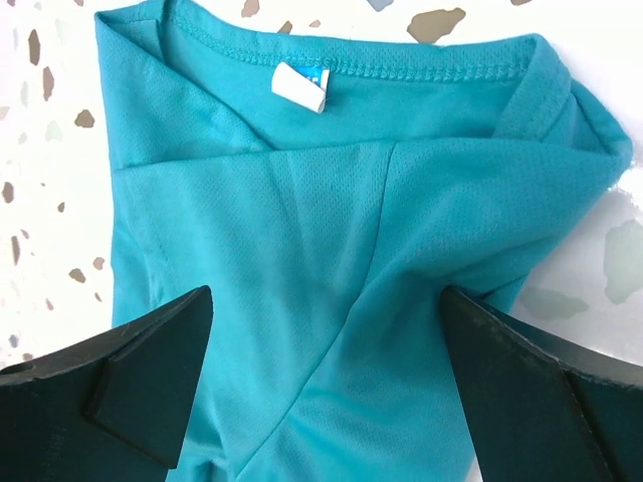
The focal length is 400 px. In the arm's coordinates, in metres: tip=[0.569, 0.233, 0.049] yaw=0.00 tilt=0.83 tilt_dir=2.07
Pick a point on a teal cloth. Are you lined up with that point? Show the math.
Teal cloth: at (447, 165)
Spot straight below the gripper: (338, 287)
Gap right in the image ≈ 0.041 m
Gap up in the image ≈ 0.048 m
Image right, in the arm's axes = (cos(yaw), sin(yaw)) = (cos(0.00), sin(0.00)) = (1.000, 0.000)
Image up, in the arm's axes = (-sin(yaw), cos(yaw)) = (0.000, 1.000)
Move = gap right × image right + gap up × image up = 0.041 × (1.000, 0.000) + 0.048 × (0.000, 1.000) = (0.041, 0.048) m
New position = tip + move = (0.569, 0.233) + (0.041, 0.048) = (0.610, 0.281) m
Distance to move = √(0.041² + 0.048²) = 0.063 m
Lined up (within 0.02 m)? 0.063 ≥ 0.02, so no
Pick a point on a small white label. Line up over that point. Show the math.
Small white label: at (304, 89)
Spot straight below the gripper: (338, 287)
Gap right in the image ≈ -0.017 m
Gap up in the image ≈ 0.078 m
Image right, in the arm's axes = (cos(yaw), sin(yaw)) = (cos(0.00), sin(0.00)) = (1.000, 0.000)
Image up, in the arm's axes = (-sin(yaw), cos(yaw)) = (0.000, 1.000)
Move = gap right × image right + gap up × image up = -0.017 × (1.000, 0.000) + 0.078 × (0.000, 1.000) = (-0.017, 0.078) m
New position = tip + move = (0.569, 0.233) + (-0.017, 0.078) = (0.552, 0.311) m
Distance to move = √((-0.017)² + 0.078²) = 0.080 m
Lined up before moving (within 0.02 m)? 0.080 ≥ 0.02, so no
